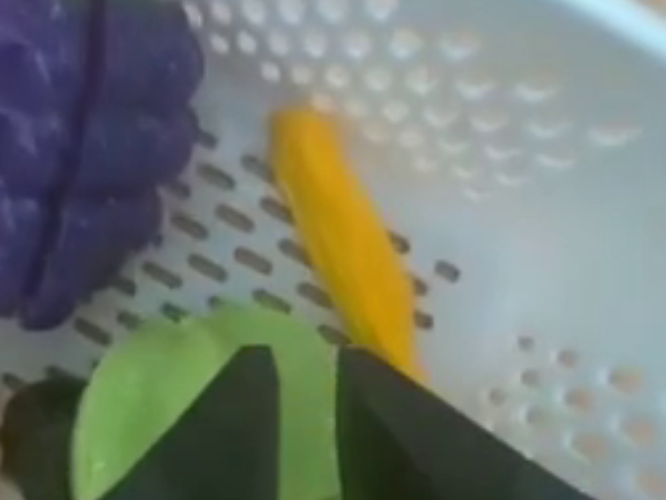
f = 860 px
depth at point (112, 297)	161 millimeters.
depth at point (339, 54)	137 millimeters.
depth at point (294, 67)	148 millimeters.
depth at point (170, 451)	75 millimeters.
